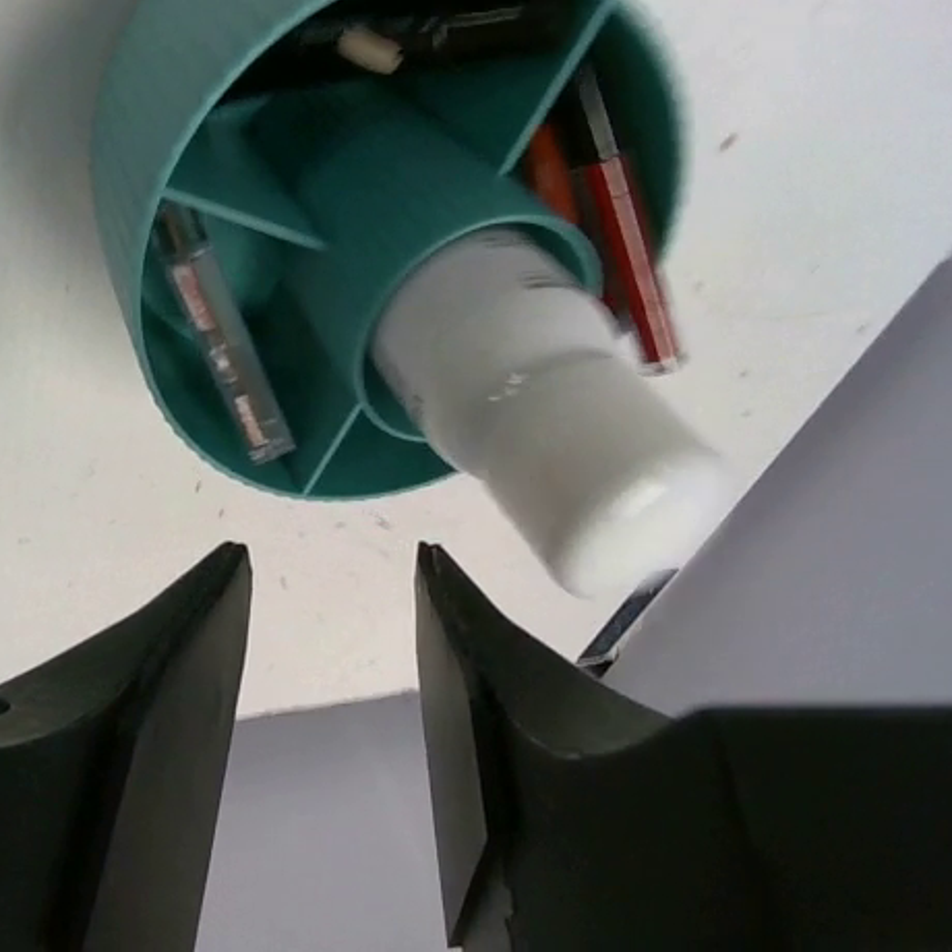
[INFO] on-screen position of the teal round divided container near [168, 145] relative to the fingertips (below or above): above
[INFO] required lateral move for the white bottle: right
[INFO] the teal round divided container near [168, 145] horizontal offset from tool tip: 32 millimeters left
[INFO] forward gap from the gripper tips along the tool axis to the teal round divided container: 65 millimeters
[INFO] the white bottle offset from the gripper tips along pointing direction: 14 millimeters
